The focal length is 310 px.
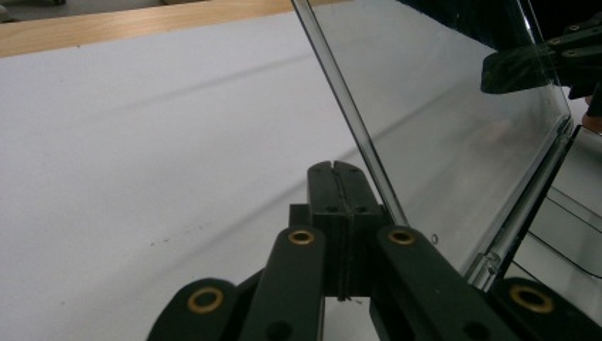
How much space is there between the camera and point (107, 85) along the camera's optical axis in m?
0.196

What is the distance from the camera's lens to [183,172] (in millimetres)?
161

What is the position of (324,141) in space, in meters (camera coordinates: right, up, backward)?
(0.015, 0.019, -0.200)

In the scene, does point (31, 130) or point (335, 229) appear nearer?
point (335, 229)

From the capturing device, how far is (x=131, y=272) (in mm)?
123

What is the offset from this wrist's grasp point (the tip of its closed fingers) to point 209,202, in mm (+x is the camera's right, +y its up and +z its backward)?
(-55, -8, -38)

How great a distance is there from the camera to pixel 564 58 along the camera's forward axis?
0.194 m

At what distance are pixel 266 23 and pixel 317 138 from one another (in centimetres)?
16.9

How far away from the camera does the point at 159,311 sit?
0.115 metres

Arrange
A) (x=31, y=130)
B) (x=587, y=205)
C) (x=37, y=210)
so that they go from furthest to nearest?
(x=587, y=205)
(x=31, y=130)
(x=37, y=210)

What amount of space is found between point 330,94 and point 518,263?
162 millimetres

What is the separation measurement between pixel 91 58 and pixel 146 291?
0.177m

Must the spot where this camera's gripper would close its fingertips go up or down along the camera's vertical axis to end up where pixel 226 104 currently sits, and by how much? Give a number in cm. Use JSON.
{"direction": "up", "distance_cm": 5.2}

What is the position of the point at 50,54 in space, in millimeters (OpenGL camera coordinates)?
(-169, 78, -206)

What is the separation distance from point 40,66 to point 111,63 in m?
0.040

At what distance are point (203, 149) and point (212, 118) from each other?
29 mm

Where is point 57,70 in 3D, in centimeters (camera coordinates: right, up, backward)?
(-15.7, 6.5, -19.6)

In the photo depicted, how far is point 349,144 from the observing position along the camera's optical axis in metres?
0.203

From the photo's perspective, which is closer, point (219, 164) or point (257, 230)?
point (257, 230)

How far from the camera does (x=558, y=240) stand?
0.583 feet

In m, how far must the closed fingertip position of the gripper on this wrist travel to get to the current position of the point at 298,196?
0.053

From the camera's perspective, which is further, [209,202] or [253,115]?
[253,115]

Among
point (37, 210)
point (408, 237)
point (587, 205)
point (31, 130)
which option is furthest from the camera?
point (587, 205)

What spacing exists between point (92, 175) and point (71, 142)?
28mm

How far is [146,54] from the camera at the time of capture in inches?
8.99

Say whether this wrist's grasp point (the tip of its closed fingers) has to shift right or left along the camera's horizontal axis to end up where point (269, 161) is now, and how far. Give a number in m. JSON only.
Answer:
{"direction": "left", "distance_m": 0.028}

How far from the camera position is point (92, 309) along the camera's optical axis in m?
0.111
